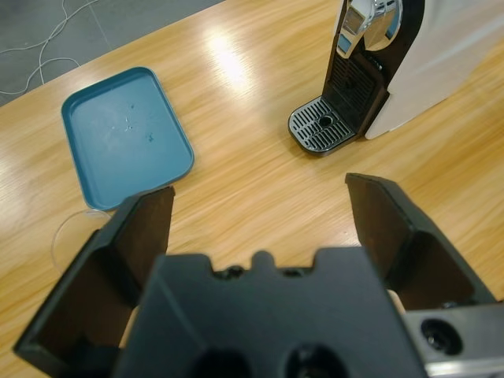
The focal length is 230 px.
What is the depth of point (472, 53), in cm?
26.2
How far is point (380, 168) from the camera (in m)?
0.34
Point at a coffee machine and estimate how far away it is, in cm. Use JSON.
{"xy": [403, 54], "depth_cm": 21.1}
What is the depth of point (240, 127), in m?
0.37
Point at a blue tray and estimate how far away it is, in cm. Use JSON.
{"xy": [130, 146], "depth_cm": 37.0}
